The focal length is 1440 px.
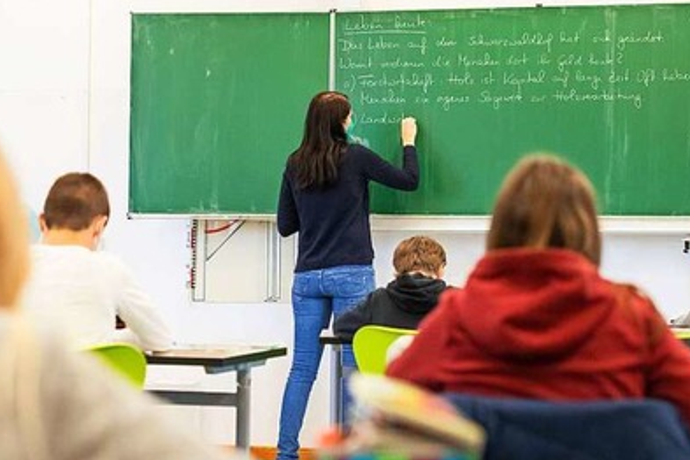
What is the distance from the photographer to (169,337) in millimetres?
4146

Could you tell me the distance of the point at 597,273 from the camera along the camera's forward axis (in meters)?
2.25

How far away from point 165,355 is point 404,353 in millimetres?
1857

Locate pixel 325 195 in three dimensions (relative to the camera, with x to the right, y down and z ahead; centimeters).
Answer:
(-8, -15, 619)

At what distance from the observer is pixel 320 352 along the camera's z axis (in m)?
6.30

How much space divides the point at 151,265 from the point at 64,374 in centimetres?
605

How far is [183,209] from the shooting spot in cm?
679

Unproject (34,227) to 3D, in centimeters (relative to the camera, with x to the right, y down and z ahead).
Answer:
(-159, -1, 732)

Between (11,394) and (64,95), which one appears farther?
(64,95)

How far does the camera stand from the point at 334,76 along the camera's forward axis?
6.68 meters

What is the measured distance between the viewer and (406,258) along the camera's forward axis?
4.88 meters

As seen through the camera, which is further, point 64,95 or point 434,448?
point 64,95

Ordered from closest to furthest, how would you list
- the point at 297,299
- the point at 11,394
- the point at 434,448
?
the point at 11,394 → the point at 434,448 → the point at 297,299

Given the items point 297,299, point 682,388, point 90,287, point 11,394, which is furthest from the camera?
point 297,299

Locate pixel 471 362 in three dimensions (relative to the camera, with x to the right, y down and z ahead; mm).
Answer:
(194, 204, 2222)

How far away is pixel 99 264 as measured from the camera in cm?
384

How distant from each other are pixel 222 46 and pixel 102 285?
122 inches

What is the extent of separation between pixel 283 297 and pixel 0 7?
2.12m

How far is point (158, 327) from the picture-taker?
408cm

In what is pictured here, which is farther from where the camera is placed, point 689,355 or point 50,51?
point 50,51

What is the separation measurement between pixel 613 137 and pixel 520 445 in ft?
15.0

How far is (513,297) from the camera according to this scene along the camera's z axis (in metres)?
2.19

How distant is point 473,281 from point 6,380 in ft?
4.01
